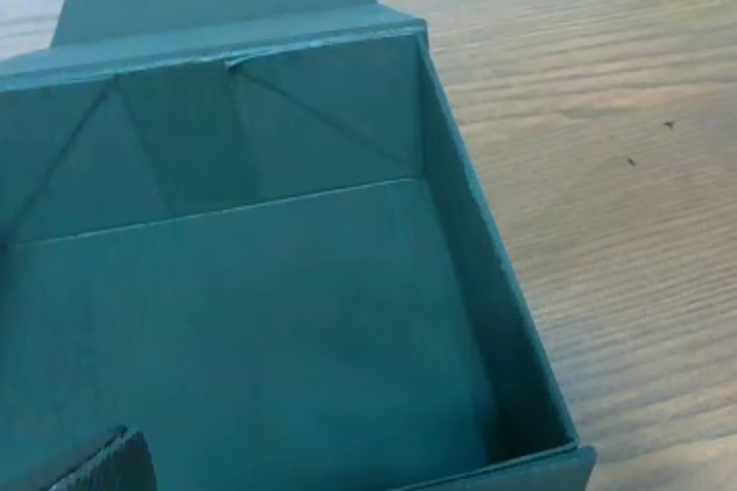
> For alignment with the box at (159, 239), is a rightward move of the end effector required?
no
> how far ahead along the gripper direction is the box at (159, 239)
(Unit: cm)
about 19.1 cm
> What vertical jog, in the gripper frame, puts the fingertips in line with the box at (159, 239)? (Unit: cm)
down: 6.3 cm
